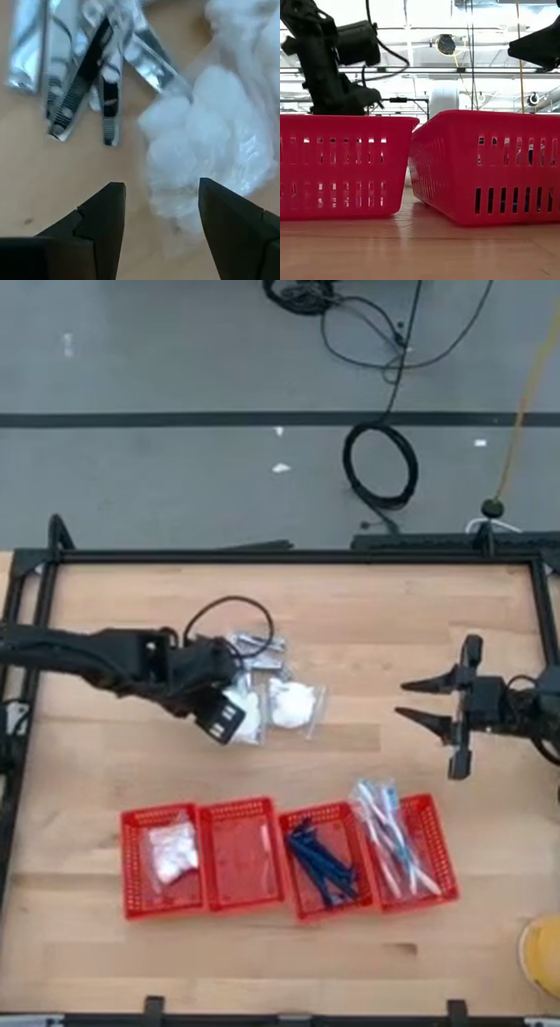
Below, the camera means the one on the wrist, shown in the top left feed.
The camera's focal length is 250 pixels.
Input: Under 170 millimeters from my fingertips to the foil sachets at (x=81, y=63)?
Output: yes
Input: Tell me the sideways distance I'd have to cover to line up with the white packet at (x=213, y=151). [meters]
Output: right 0.031 meters
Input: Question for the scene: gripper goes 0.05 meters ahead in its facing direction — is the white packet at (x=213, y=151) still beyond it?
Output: no
